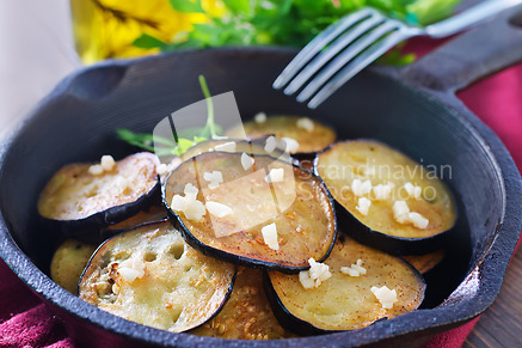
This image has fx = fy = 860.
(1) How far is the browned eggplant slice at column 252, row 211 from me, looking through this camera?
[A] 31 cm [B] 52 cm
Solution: A
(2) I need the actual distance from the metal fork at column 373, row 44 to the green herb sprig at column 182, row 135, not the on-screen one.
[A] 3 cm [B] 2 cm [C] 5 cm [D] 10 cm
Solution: D
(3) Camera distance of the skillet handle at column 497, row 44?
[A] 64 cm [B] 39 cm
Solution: B
